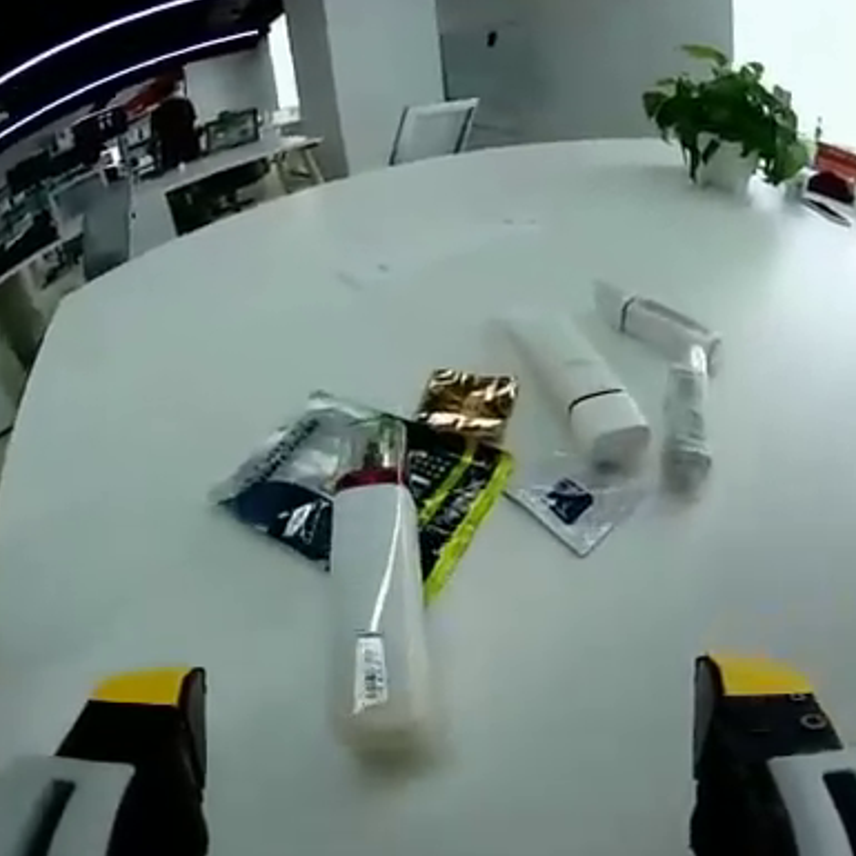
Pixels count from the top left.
the potted green plant or the white bottle at 379,692 nearer to camera
Answer in a sentence.
Answer: Of the potted green plant and the white bottle at 379,692, nearest the camera position is the white bottle.
How wide is the white bottle at 379,692, for grasping purposes in cm? Answer in a sentence.
Answer: The span of the white bottle at 379,692 from edge to edge is 3.8 centimeters.
